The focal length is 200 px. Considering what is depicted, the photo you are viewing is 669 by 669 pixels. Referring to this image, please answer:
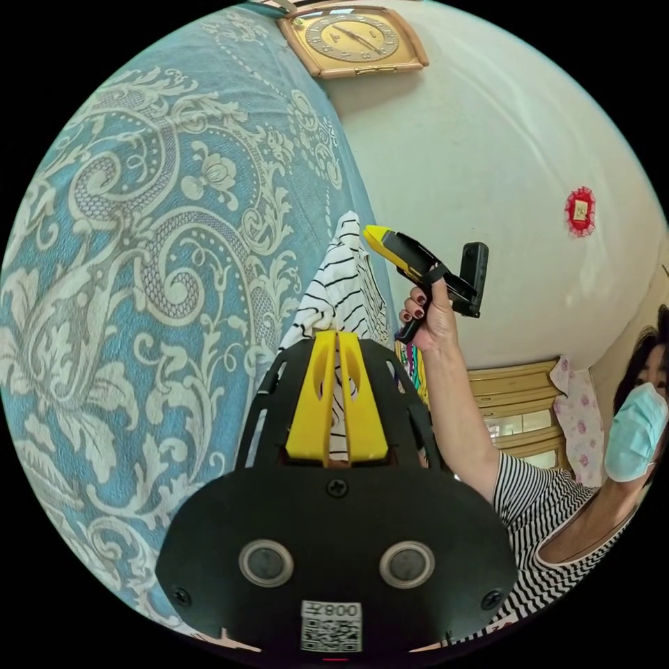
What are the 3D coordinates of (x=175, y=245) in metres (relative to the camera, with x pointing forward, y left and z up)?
(0.104, 0.119, 0.070)

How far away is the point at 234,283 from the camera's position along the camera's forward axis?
0.531 feet

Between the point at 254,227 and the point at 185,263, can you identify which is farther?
the point at 254,227

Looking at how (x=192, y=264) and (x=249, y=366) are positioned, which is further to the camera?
(x=249, y=366)

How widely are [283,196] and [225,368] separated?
247 millimetres

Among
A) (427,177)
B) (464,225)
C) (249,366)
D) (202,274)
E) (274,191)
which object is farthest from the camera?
(464,225)

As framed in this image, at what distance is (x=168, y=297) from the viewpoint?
0.103m

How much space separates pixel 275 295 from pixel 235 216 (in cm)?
9.9

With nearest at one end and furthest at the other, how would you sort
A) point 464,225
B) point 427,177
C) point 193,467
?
1. point 193,467
2. point 427,177
3. point 464,225

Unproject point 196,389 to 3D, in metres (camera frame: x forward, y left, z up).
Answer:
(0.120, 0.103, -0.036)

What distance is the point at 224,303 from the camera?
5.93 inches

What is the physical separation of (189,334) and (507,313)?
197.8 centimetres

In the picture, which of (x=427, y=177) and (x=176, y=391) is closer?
(x=176, y=391)

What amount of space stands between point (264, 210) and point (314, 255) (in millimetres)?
127

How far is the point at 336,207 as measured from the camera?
1.400 ft

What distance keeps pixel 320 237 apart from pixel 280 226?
12.6 cm

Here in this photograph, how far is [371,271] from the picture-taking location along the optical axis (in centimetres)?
70.4

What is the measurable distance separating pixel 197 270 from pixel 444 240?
48.58 inches

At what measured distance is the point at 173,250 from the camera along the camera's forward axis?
103 mm

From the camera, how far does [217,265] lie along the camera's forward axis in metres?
0.143

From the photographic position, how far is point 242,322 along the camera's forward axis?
171mm

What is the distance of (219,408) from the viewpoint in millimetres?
135

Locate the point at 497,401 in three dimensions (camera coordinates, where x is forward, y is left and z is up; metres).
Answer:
(1.727, -1.853, -0.703)
